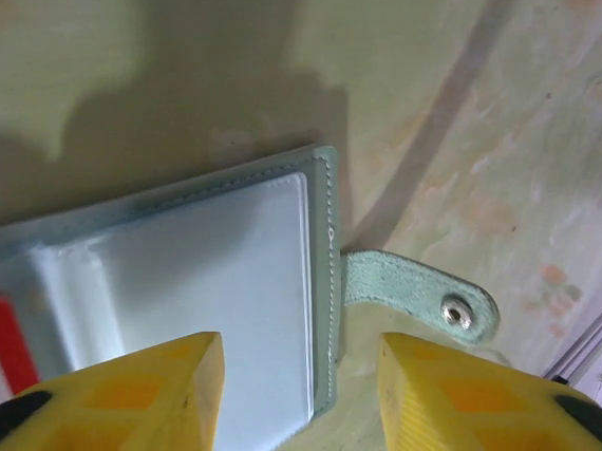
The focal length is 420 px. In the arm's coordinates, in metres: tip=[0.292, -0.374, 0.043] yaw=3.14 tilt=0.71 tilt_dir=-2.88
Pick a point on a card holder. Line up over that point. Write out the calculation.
Card holder: at (221, 261)
Spot straight below the gripper: (252, 290)
Gap right in the image ≈ -0.008 m
Gap up in the image ≈ 0.012 m
Image right, in the arm's axes = (cos(yaw), sin(yaw)) = (cos(3.14), sin(3.14)) = (-1.000, 0.002)
Image up, in the arm's axes = (-sin(yaw), cos(yaw)) = (-0.002, -1.000)
Move = gap right × image right + gap up × image up = -0.008 × (-1.000, 0.002) + 0.012 × (-0.002, -1.000) = (0.008, -0.012) m
New position = tip + move = (0.292, -0.374) + (0.008, -0.012) = (0.300, -0.386) m
Distance to move = √(0.008² + (-0.012)²) = 0.014 m
Lined up already (within 0.02 m)? 0.014 < 0.02, so yes
